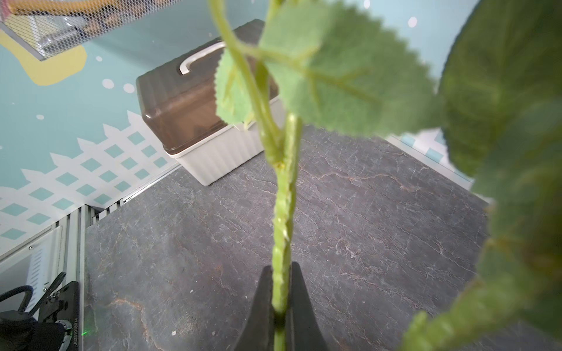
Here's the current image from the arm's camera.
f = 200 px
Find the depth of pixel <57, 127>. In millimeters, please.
430 millimeters
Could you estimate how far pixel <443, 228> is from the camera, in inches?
13.4 inches
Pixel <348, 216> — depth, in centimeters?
38.6 centimeters
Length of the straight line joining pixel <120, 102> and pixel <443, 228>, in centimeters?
72.1 centimeters
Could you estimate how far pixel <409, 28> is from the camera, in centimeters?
34.8 centimeters
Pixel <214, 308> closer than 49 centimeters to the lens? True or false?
True
